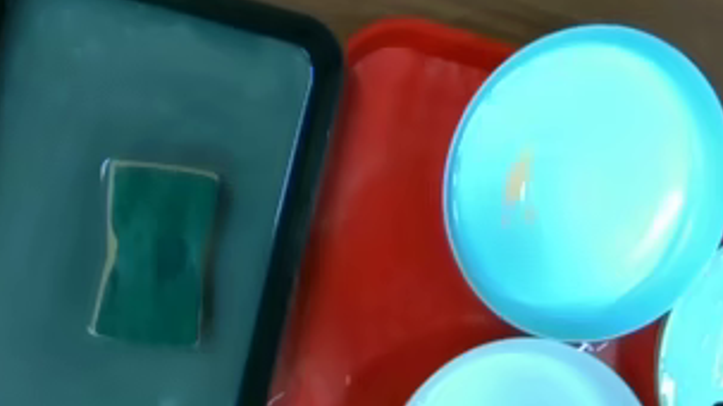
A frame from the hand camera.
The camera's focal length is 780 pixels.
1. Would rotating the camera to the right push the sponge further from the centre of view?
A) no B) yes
B) yes
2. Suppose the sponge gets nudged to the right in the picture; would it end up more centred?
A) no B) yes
B) yes
